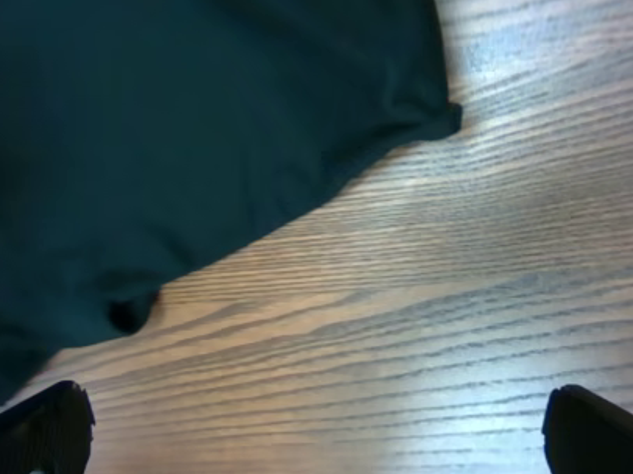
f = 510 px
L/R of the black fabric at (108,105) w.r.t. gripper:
Left.
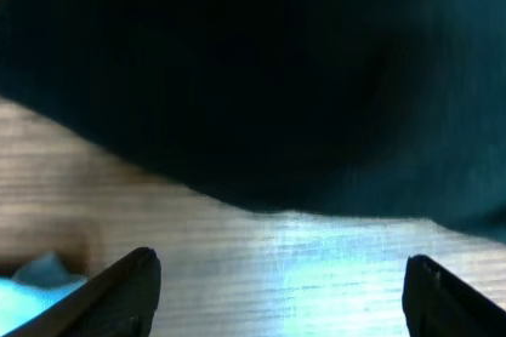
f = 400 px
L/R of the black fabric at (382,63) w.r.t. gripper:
Right.
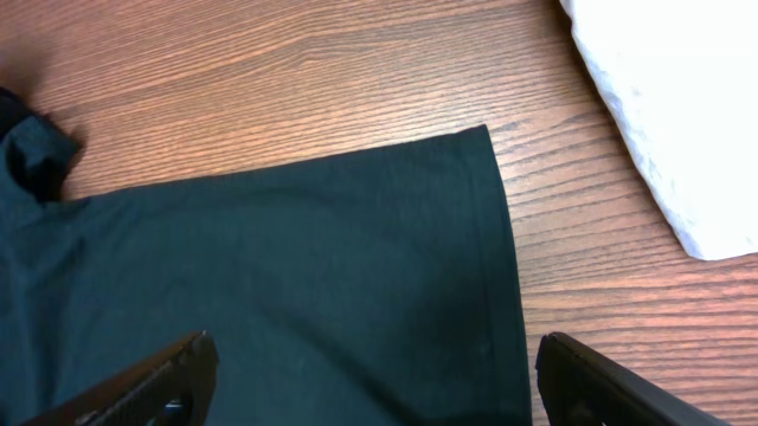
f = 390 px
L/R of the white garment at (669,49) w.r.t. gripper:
Right.
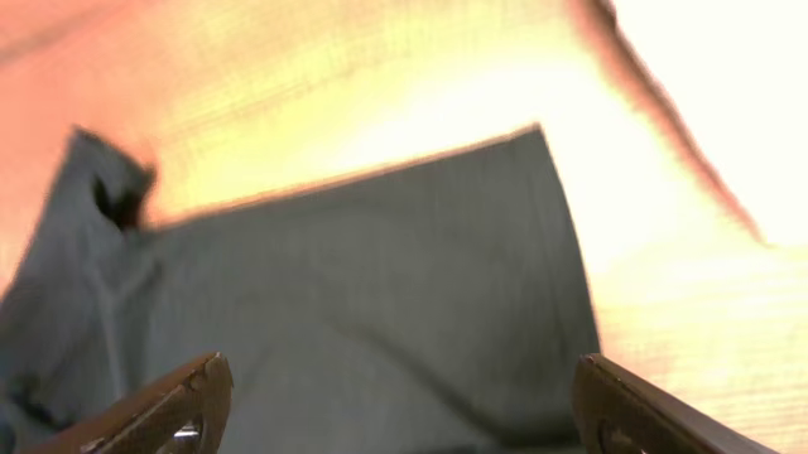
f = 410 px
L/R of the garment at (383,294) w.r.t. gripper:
Left.
